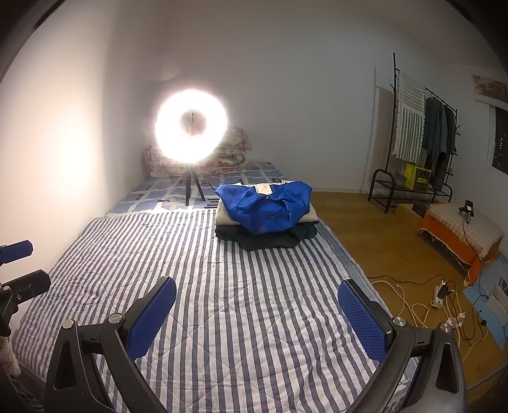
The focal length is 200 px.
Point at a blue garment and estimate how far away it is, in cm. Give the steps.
Position in the image: (277, 211)
Endpoints: (226, 210), (309, 206)
Size in the image = sqrt((309 - 226)^2 + (210 - 206)^2) = 83 px
Physical size: about 24.4 cm
Depth = focal length * physical size / size in the image = 200 * 24.4 / 83 = 58.8 cm
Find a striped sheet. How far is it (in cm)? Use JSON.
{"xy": [256, 333], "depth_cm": 30.7}
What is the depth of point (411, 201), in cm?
168.3
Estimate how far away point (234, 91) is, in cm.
150.3
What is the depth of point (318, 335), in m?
0.295
